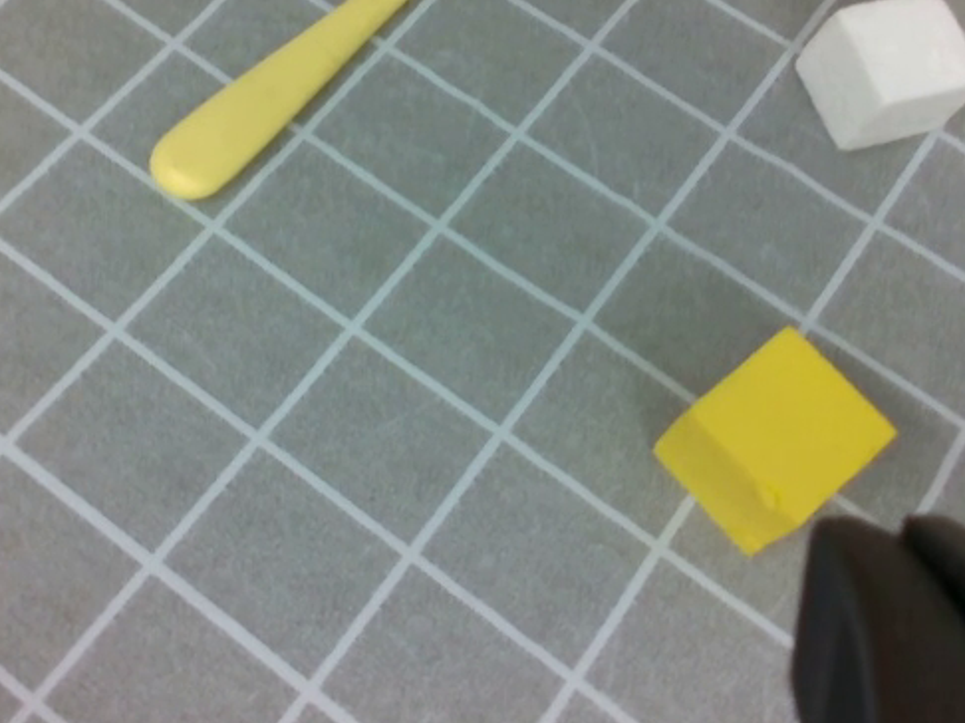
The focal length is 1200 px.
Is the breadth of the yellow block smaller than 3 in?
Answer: Yes.
